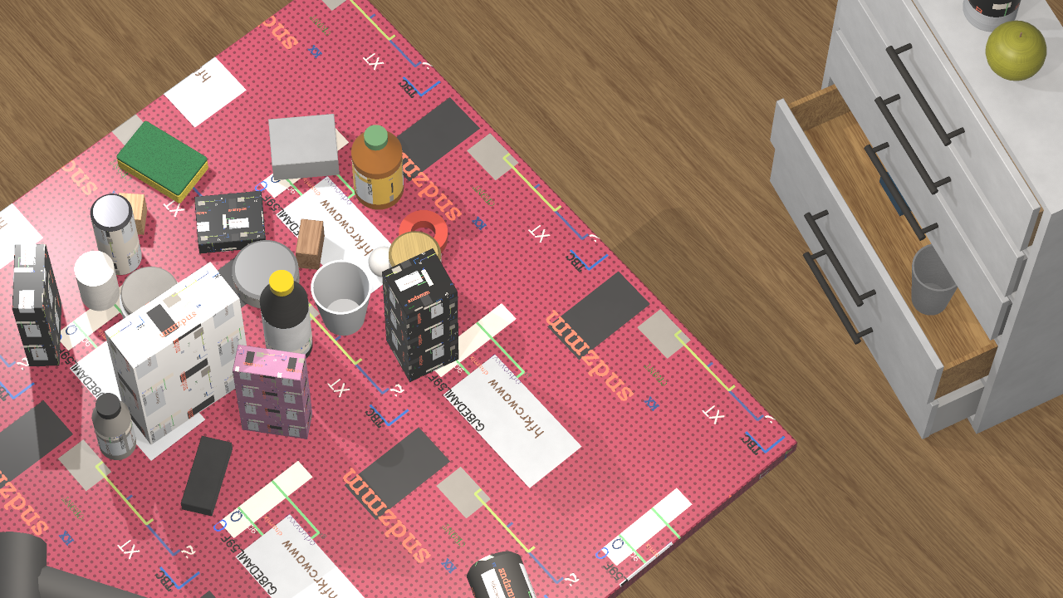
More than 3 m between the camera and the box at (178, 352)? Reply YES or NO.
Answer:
YES
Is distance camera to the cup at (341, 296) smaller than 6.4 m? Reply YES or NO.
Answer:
YES
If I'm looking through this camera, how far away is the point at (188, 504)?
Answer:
It's roughly 4.11 m from the lens.
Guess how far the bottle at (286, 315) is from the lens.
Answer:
I'd estimate 4.09 m.
